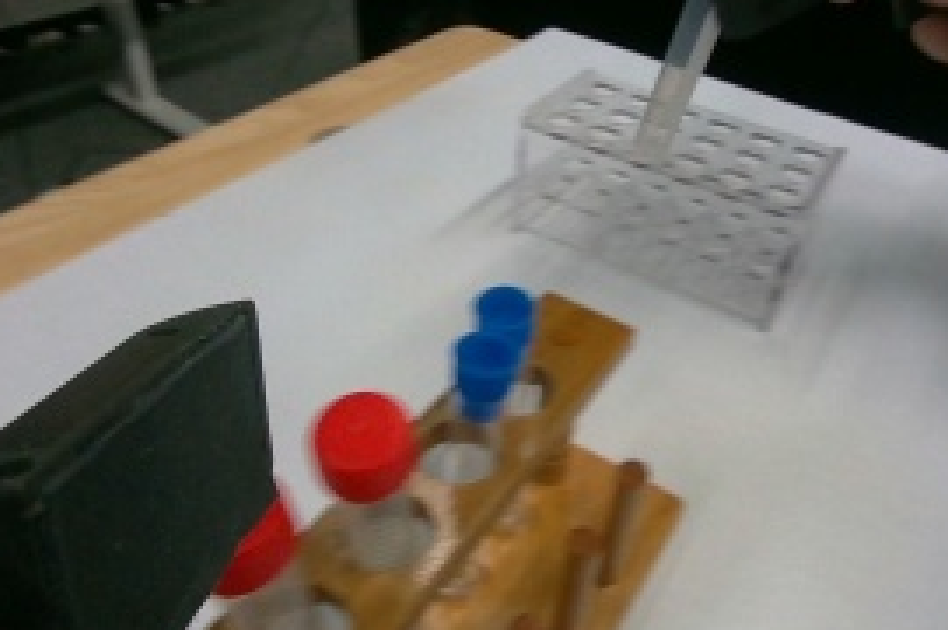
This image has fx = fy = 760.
The distance between the lens and the red cap at (362, 428) is 0.15 m.
The longest side of the blue cap at (484, 351) is approximately 0.02 m.
The red cap at (362, 428) has a width of 0.02 m.
